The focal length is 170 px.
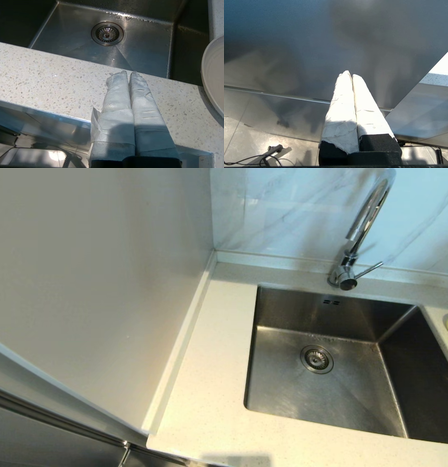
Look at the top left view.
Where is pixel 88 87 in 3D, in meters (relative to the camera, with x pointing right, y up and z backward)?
(-0.036, -0.006, -0.251)

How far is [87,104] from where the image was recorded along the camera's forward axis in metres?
0.238

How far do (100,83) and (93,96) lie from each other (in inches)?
0.94

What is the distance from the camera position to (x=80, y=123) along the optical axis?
23.5 centimetres

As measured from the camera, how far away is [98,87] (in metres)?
0.252

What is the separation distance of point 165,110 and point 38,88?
0.190 metres

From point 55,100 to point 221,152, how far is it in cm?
23.7

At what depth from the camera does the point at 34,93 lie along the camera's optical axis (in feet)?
0.802

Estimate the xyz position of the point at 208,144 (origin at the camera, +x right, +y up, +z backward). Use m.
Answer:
(0.128, -0.080, -0.216)

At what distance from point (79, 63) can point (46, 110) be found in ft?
0.294

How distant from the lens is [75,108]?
235 millimetres

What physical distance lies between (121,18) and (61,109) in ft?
1.682

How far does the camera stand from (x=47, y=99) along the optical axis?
0.240m

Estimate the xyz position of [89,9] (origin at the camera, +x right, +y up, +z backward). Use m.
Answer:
(-0.090, 0.296, -0.658)

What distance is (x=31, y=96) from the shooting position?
0.792 feet

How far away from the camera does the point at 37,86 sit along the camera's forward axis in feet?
0.817

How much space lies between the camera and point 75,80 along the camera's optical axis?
0.256m
